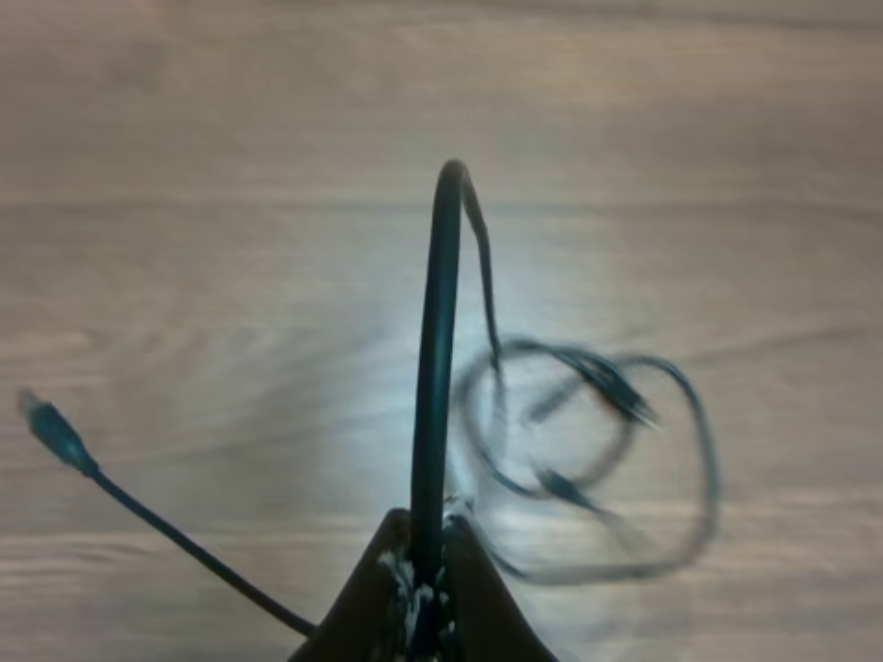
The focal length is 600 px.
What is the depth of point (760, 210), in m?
0.454
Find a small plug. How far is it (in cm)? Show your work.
Position in the image: (52, 429)
Edge pixels: (18, 395), (95, 472)
Size in pixels = sqrt((95 - 18)^2 + (472 - 395)^2) = 109 px
Physical size ≈ 6.7 cm
Depth = focal length * physical size / size in pixels = 600 * 6.7 / 109 = 36.9 cm
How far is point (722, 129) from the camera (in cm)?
46.4
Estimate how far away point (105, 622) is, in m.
0.346
